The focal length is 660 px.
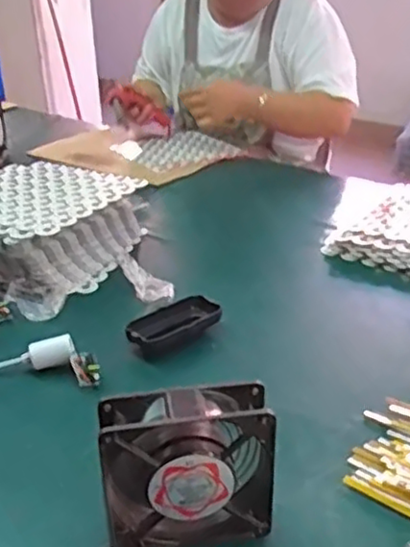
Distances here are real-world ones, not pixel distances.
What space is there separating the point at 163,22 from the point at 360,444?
1234 millimetres

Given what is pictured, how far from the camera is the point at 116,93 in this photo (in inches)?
55.04

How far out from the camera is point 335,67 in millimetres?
1394

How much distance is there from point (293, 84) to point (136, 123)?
0.346 metres

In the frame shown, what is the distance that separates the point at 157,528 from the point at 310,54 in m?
1.147

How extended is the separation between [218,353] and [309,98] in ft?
2.779

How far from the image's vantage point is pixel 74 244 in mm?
906

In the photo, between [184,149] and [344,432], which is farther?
[184,149]

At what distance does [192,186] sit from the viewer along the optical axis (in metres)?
1.291

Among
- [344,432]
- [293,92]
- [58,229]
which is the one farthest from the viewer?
[293,92]

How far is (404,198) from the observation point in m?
1.022

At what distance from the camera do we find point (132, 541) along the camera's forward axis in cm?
47.9

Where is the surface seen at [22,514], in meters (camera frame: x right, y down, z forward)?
(-0.156, 0.206, 0.556)

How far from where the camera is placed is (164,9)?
154.4 centimetres

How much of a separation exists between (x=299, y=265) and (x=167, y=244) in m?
0.248

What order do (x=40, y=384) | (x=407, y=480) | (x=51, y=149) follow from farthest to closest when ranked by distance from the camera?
1. (x=51, y=149)
2. (x=40, y=384)
3. (x=407, y=480)

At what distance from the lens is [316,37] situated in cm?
139.1

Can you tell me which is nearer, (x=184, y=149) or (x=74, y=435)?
(x=74, y=435)

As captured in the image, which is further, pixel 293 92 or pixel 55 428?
pixel 293 92

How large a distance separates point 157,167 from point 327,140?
0.431 m

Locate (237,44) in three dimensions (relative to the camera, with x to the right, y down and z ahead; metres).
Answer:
(0.071, -0.493, 1.483)

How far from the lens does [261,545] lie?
0.486 m

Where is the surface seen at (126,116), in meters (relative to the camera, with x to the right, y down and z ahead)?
(-0.165, -0.328, 1.432)
